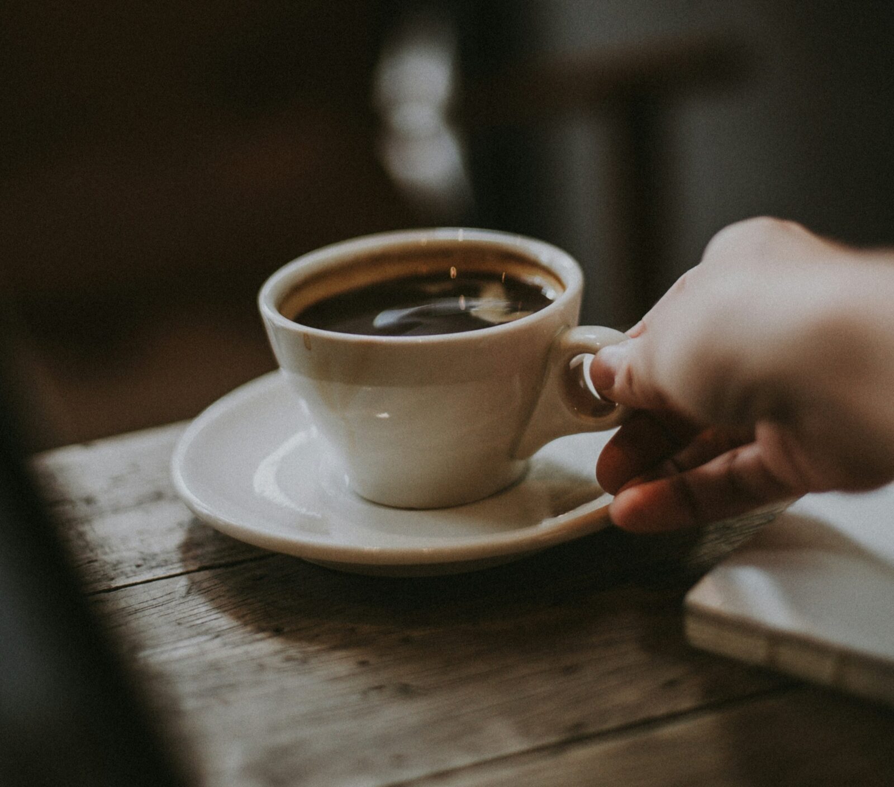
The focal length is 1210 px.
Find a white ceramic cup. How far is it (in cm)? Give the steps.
Position in the image: (438, 378)
Edges: (277, 357), (623, 408)
Apparent size = √((623 − 277)² + (408 − 357)²) = 350 px
Physical size ≈ 10.1 cm
Distance from the camera = focal length × physical size / apparent size = 1210 × 10.1 / 350 = 34.9 cm
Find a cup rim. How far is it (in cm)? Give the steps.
Position in the image: (408, 238)
Edges: (257, 294), (579, 268)
Apparent size = √((579 − 257)² + (294 − 268)²) = 323 px
Physical size ≈ 10.3 cm
Distance from the camera = focal length × physical size / apparent size = 1210 × 10.3 / 323 = 38.6 cm
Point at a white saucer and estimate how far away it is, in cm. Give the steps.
Position in the image: (346, 530)
Edges: (171, 465), (603, 526)
Apparent size = √((603 − 171)² + (526 − 465)²) = 436 px
Physical size ≈ 13.0 cm
Distance from the camera = focal length × physical size / apparent size = 1210 × 13.0 / 436 = 36.1 cm
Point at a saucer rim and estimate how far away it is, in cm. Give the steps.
Position in the image: (356, 552)
Edges: (170, 466), (610, 523)
Apparent size = √((610 − 170)² + (523 − 466)²) = 444 px
Physical size ≈ 11.8 cm
Distance from the camera = focal length × physical size / apparent size = 1210 × 11.8 / 444 = 32.2 cm
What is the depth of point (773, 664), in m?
0.294
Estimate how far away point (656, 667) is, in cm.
30.4
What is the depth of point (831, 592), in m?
0.294
